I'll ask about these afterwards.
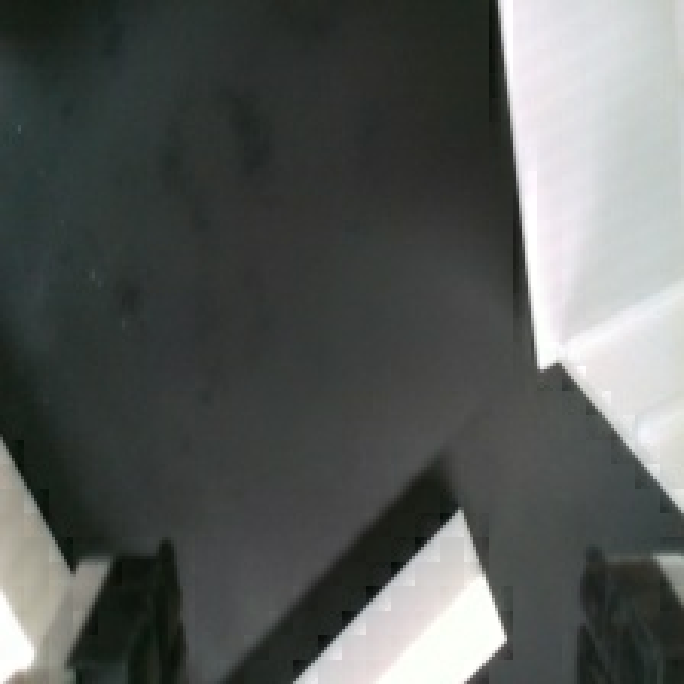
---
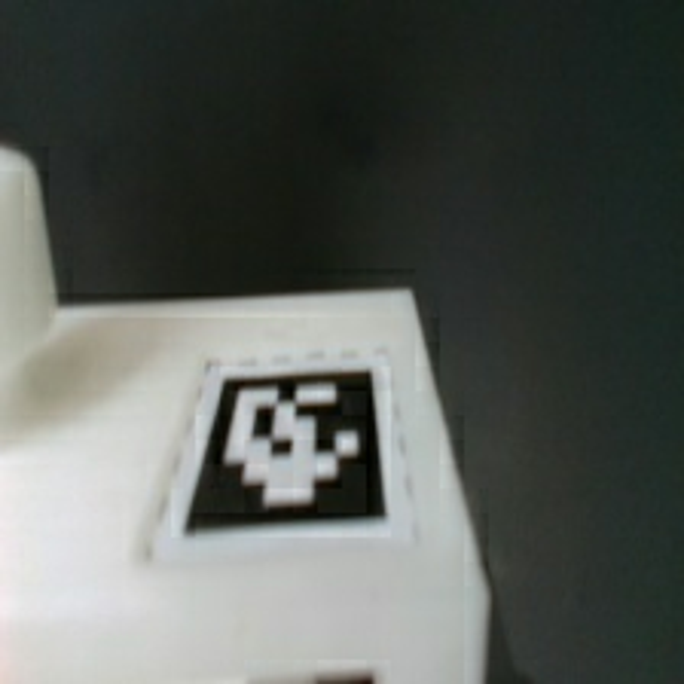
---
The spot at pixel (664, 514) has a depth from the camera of 6 inches.
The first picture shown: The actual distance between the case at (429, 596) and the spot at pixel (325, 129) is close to 5 inches.
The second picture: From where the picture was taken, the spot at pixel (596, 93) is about 5 inches away.
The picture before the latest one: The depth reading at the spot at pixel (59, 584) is 8 inches.
